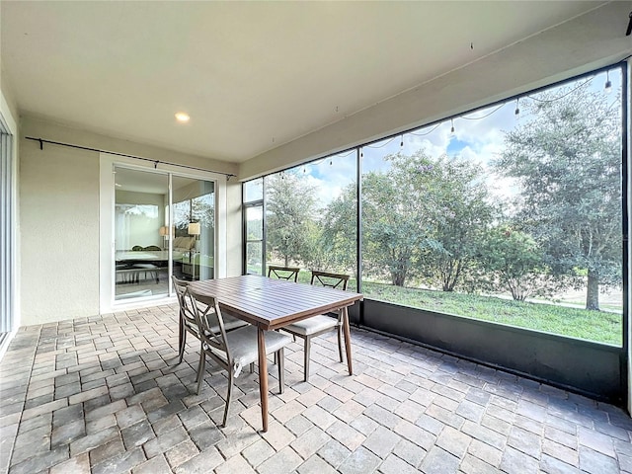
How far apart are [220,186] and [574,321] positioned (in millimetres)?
5746

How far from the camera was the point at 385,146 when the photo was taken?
3.43 meters

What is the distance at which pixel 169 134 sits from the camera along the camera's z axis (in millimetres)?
4129

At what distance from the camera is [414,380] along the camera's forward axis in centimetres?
226

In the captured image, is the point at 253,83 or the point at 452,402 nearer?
the point at 452,402

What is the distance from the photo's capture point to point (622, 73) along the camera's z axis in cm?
194

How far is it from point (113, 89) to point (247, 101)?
1.42 m

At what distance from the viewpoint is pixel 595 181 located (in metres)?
2.07

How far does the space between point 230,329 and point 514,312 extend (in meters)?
2.71

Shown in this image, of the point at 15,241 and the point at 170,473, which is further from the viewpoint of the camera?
the point at 15,241

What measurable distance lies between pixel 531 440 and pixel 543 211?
70.1 inches

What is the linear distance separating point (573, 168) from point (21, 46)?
4732mm

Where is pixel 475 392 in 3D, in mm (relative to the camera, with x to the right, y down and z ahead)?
(1280, 1248, 2086)

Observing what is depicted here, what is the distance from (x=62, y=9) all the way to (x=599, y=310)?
4619 mm

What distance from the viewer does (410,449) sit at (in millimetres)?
1528

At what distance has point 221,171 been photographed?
18.3ft

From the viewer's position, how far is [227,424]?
1.73 metres

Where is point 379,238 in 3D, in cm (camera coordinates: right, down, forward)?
(86, 2, 351)

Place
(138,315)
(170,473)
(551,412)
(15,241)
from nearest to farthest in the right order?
(170,473), (551,412), (15,241), (138,315)

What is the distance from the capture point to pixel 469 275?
2799 millimetres

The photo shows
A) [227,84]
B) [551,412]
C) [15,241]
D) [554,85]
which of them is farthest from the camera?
[15,241]

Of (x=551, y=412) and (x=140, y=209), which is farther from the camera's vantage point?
(x=140, y=209)

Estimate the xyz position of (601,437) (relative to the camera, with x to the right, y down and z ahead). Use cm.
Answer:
(177, 125, 161)
